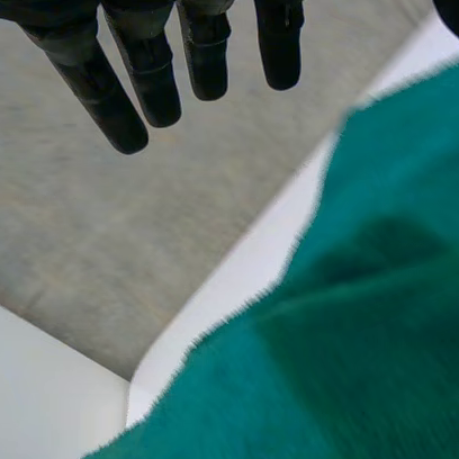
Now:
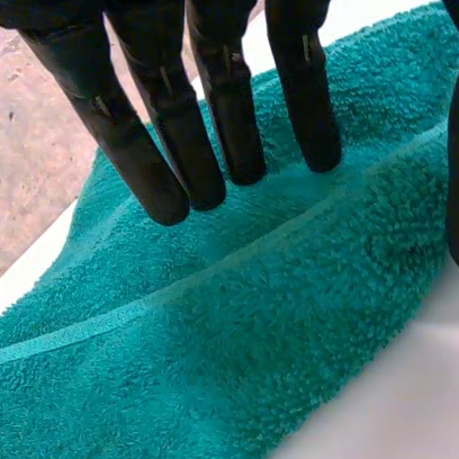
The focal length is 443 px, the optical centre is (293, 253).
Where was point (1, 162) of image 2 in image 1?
[246, 135]
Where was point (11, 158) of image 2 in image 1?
[253, 130]
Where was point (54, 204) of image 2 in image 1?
[285, 171]
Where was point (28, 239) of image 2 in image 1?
[264, 202]
